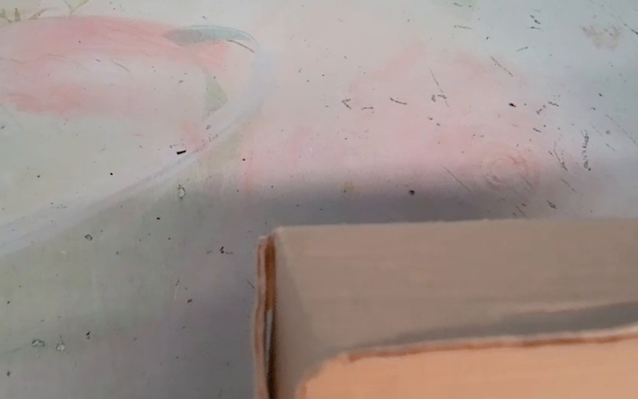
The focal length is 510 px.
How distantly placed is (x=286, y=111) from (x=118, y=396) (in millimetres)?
161

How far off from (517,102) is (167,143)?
0.683 feet

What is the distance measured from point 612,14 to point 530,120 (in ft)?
0.446

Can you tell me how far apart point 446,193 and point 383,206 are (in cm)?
3.6

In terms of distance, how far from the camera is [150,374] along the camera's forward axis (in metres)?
0.200

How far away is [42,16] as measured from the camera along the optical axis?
0.295 metres

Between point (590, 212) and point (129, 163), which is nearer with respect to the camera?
point (129, 163)

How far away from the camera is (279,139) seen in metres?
0.275

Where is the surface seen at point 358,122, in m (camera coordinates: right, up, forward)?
(0.020, 0.040, 0.292)

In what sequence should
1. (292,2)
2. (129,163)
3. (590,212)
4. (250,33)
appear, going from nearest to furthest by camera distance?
1. (129,163)
2. (590,212)
3. (250,33)
4. (292,2)

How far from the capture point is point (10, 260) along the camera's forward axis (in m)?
0.213

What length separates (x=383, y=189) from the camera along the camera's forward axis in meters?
0.269

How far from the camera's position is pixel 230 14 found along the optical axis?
0.322 metres

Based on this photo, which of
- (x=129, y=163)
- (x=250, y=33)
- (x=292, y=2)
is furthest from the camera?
(x=292, y=2)

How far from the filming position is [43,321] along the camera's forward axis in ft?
0.665

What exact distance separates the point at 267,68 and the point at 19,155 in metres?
0.142

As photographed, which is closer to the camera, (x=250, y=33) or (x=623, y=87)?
(x=250, y=33)

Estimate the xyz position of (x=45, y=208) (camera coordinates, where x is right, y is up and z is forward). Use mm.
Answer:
(-130, -4, 229)

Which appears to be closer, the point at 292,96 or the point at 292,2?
the point at 292,96

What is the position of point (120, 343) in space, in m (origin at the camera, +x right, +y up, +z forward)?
(-0.083, -0.056, 0.204)

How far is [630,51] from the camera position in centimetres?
36.7

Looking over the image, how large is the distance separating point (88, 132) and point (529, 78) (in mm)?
266

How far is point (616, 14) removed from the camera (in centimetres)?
38.9
